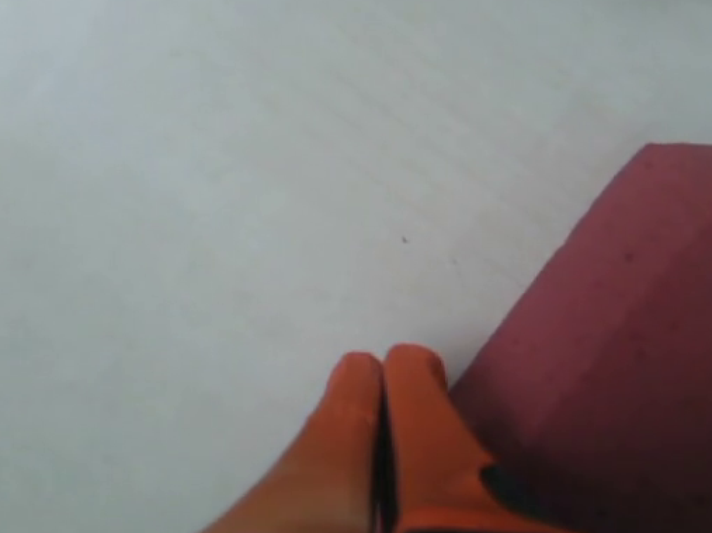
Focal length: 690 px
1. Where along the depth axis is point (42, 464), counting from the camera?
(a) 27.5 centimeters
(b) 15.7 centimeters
b
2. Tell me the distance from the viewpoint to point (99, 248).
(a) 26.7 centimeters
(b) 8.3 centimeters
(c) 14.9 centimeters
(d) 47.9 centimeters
c
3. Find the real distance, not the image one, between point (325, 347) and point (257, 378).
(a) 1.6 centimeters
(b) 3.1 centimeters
a
